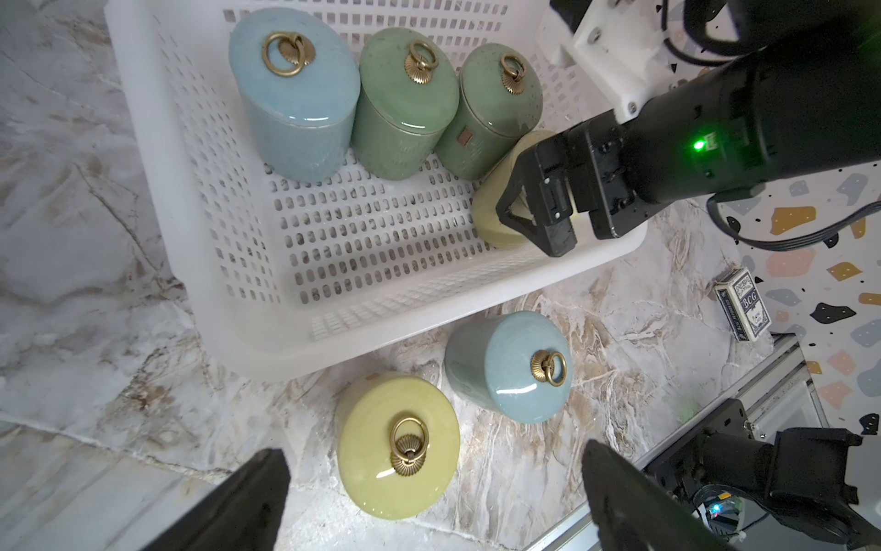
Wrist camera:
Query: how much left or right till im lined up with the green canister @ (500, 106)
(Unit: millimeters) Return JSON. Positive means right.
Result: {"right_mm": 52}
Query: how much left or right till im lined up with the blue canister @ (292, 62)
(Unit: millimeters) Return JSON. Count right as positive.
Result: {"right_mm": -89}
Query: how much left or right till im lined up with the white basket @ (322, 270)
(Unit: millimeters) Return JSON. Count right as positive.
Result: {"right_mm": -98}
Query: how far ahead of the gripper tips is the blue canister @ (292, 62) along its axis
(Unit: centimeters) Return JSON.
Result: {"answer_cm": 16.5}
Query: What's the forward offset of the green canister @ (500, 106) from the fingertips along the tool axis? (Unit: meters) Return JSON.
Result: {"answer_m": 0.222}
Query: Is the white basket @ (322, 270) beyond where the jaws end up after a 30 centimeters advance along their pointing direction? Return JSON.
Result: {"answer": false}
